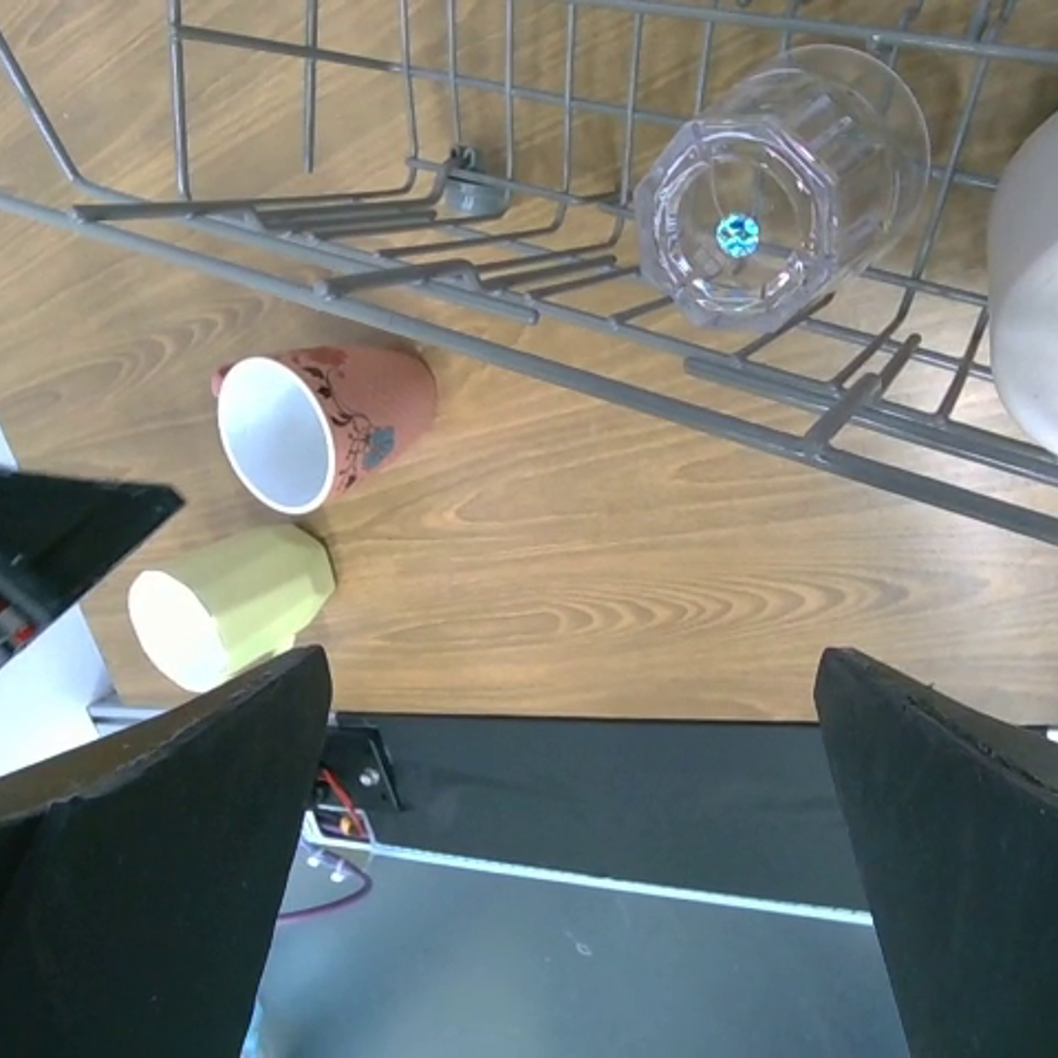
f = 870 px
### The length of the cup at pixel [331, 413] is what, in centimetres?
Around 11 centimetres.

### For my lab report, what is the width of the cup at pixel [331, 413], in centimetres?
Around 7 centimetres.

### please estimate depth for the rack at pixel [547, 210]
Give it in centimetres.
Around 43 centimetres.

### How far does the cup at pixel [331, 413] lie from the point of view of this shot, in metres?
Around 0.42 metres.

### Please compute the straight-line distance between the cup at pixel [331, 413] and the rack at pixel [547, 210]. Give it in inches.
Around 6 inches.

